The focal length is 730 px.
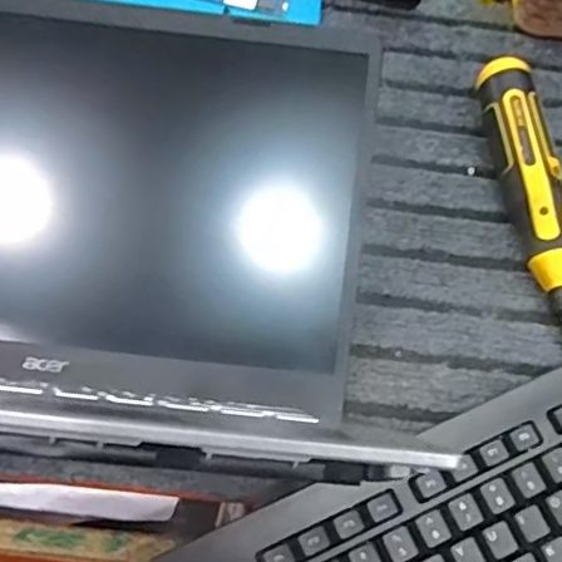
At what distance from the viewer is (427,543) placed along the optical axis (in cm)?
35.1

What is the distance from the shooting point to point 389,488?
1.183 feet

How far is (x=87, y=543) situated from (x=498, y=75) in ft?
1.244

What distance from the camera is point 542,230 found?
1.459 ft

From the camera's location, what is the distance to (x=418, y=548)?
1.147ft

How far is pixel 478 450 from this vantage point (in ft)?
1.221

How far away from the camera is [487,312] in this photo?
1.451 feet

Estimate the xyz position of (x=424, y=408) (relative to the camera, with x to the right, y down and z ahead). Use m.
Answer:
(0.081, 0.073, 0.409)

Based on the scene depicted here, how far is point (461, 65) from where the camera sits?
1.757 ft

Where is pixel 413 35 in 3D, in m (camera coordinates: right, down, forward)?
(0.097, -0.179, 0.548)

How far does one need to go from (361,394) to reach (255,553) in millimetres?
111

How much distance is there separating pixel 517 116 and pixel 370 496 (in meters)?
0.259

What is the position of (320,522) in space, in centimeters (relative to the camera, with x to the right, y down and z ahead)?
(2.0, 12.0, 35.2)

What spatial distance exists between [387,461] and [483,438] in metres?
0.216

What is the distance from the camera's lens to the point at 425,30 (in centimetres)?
55.0

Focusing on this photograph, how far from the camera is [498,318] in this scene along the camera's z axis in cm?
44.2
